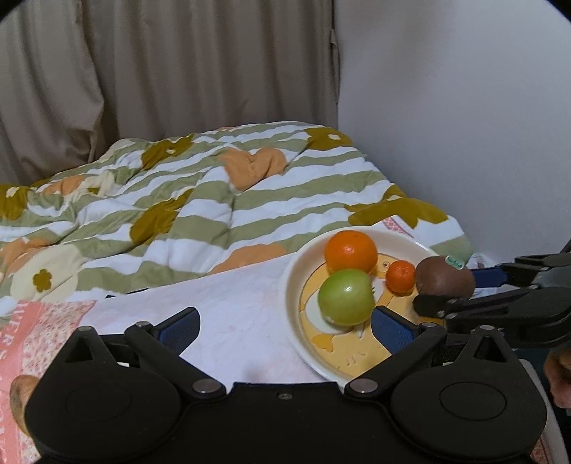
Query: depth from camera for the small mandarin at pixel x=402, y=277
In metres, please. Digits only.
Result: 0.266
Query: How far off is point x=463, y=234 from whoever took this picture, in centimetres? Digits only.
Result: 48.9
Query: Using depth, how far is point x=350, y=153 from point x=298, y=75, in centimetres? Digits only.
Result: 62.5
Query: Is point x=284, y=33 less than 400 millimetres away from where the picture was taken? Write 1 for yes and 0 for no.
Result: 0
